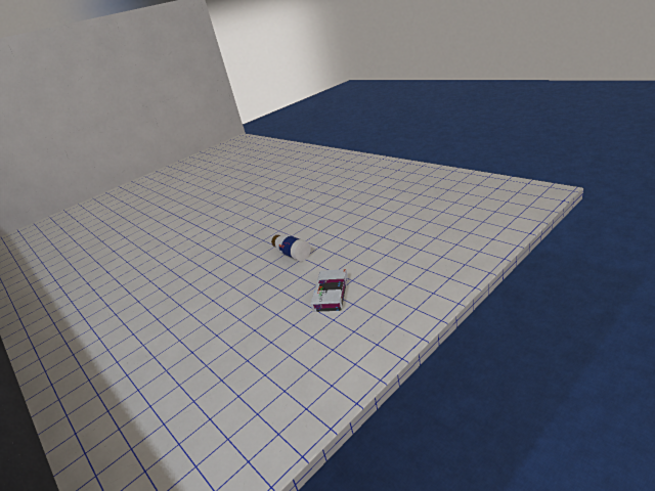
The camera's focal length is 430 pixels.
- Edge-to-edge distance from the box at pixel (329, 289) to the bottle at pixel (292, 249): 8.8 cm
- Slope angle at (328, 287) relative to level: 0 degrees
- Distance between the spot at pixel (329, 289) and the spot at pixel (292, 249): 16.8 cm
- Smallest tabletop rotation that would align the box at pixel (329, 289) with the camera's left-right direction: 81 degrees
